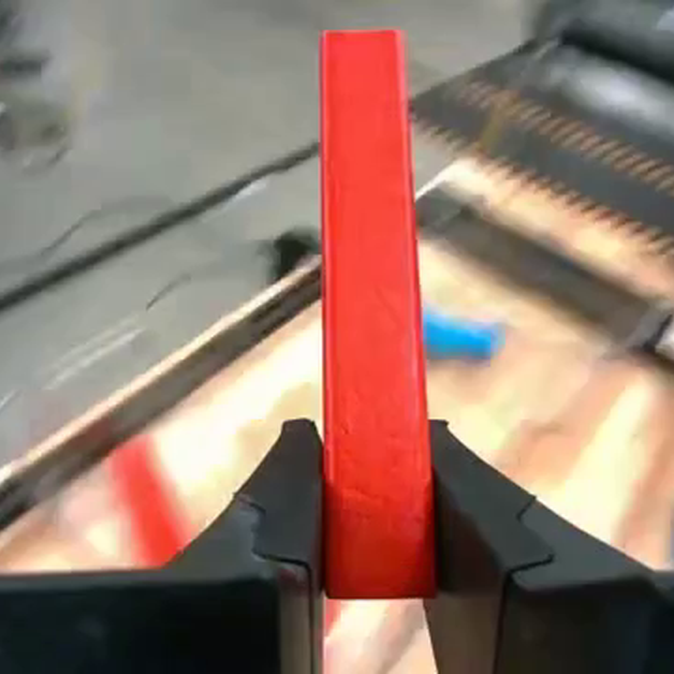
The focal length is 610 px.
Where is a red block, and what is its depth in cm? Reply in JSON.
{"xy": [379, 551], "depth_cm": 8.1}
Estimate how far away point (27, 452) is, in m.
0.421
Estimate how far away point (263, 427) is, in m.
0.477
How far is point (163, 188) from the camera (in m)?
2.161
